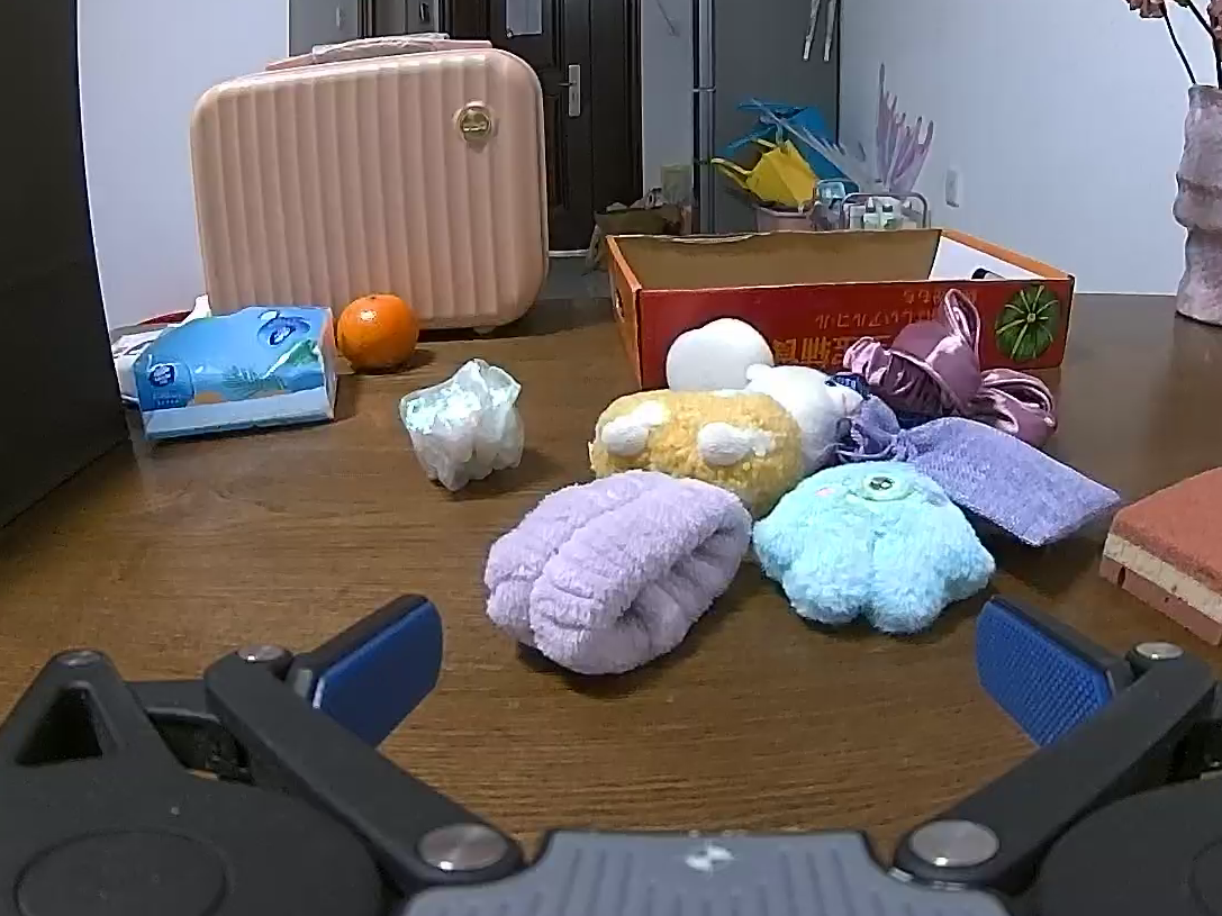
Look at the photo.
Q: Cutting the photo along a vertical line between the purple fuzzy roll and the blue plush, which half, left or right, would the blue plush end up in?
A: right
Q: Between saying the blue plush is on the photo's right and saying it is on the photo's left, which is accurate, the second or the first?
A: the first
Q: Which vertical edge of the picture, left or right, is furthest from the pink case near 344,169?
A: right
